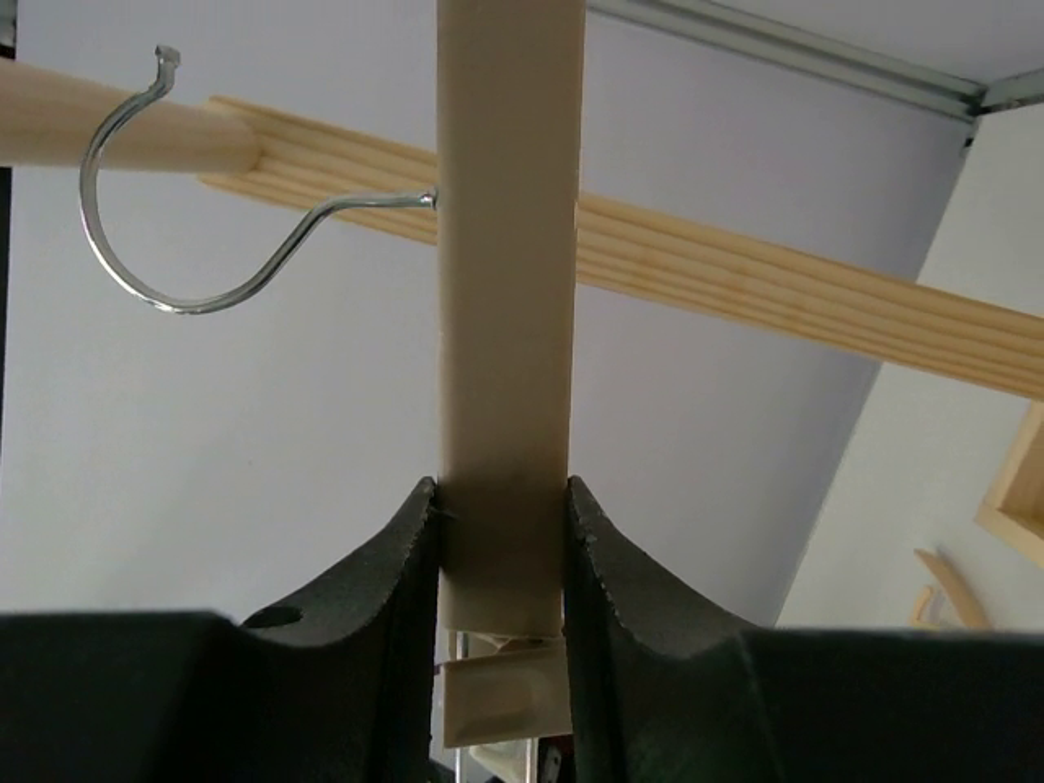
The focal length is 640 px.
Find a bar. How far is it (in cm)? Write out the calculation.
Location: (509, 245)
Endpoints: (441, 318), (571, 318)
Span in the image = 571 − 441 = 130 px
Real span ≈ 2.6 cm
Distance = focal length × real span ÷ span in the image = 640 × 2.6 ÷ 130 = 12.8 cm
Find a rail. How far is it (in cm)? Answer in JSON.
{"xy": [783, 278], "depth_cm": 35.3}
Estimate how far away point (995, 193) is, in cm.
55.6
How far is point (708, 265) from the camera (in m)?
0.348
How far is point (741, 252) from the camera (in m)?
0.347
